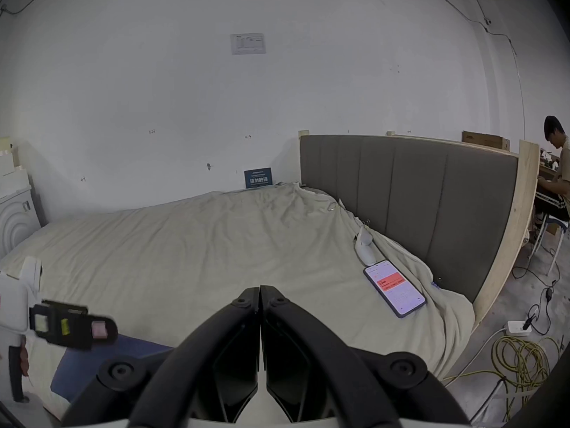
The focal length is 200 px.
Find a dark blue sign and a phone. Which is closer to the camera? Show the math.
Dark blue sign: pixel (255, 178), depth ≈ 129.9 cm
Phone: pixel (400, 294), depth ≈ 32.8 cm
Compare the depths: 32.8 < 129.9
Answer: phone
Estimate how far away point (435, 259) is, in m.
0.327
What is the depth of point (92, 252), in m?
0.583
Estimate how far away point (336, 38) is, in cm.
108.5
